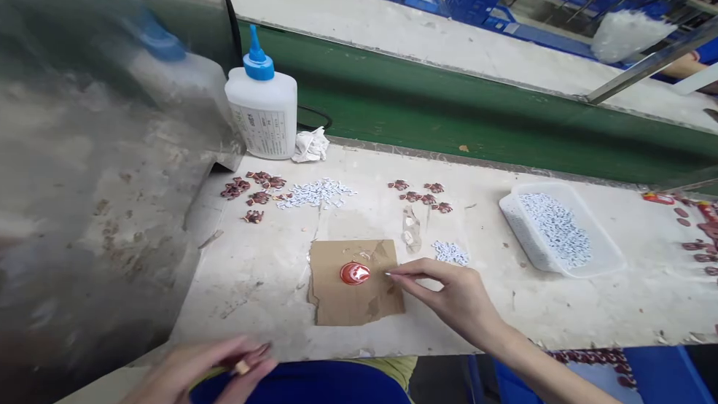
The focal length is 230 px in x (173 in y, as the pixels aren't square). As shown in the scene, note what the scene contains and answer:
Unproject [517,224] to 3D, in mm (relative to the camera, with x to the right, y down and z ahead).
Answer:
(284, 54, 422)

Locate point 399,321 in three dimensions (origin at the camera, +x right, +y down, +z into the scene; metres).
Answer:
(0.053, 0.210, 0.295)

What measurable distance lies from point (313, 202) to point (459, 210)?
0.26 m

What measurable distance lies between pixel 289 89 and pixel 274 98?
0.02 m

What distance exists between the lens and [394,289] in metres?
0.31

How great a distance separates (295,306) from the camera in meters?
0.27

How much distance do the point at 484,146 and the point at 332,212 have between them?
0.42 meters

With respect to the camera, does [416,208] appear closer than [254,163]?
No

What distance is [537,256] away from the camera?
391 millimetres

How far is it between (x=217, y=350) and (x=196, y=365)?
0.01m

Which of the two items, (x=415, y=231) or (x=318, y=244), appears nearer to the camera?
(x=318, y=244)

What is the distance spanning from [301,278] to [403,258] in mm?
153

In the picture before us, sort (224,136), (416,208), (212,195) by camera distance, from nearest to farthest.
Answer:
(224,136)
(212,195)
(416,208)

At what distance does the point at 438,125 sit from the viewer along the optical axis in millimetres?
540

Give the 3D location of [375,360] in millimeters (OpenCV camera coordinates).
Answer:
(31, 388, 403)

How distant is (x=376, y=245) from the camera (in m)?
0.34

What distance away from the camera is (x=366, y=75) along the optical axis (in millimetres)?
549

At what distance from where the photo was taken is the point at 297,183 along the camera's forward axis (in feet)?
1.17

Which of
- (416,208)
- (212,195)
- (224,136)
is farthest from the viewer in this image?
(416,208)

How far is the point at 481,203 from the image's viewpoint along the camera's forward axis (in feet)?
1.45

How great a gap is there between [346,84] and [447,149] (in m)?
0.29

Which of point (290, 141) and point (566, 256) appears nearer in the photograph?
point (290, 141)

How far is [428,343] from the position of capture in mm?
293
